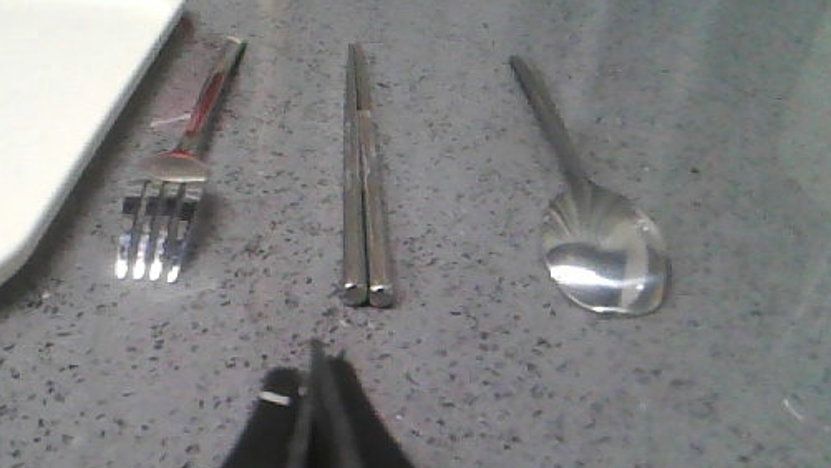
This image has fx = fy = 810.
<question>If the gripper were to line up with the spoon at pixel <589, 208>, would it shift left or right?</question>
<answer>right</answer>
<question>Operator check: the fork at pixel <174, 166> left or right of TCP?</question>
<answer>left</answer>
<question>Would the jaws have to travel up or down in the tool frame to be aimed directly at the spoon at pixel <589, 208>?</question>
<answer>down</answer>
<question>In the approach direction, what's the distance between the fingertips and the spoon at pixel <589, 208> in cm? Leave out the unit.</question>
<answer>15.6</answer>
